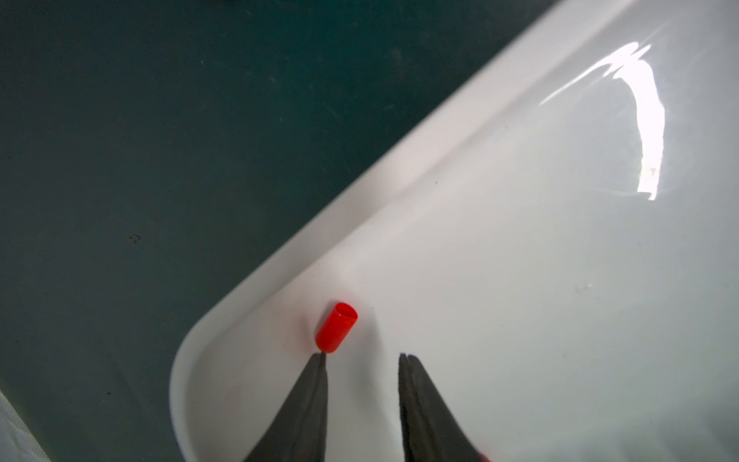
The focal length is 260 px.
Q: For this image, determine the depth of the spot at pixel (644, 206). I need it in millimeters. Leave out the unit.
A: 88
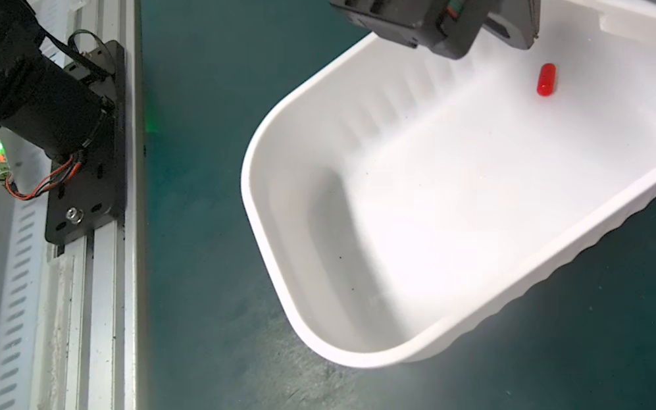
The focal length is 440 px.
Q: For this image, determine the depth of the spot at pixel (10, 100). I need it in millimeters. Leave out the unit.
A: 385
